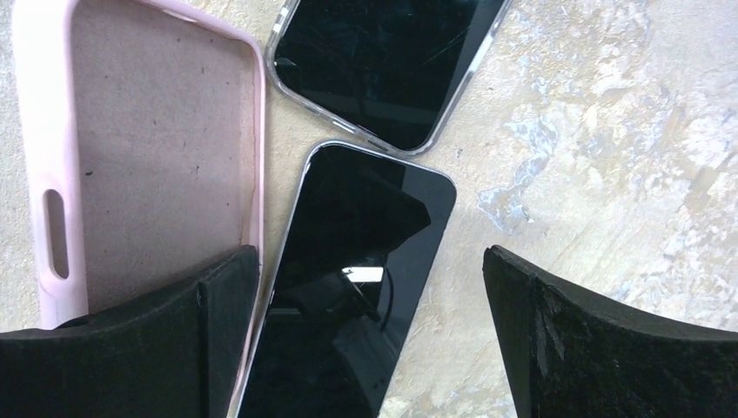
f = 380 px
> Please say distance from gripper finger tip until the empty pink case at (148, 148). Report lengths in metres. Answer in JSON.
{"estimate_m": 0.084}
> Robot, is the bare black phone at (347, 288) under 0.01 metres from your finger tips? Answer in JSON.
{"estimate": false}
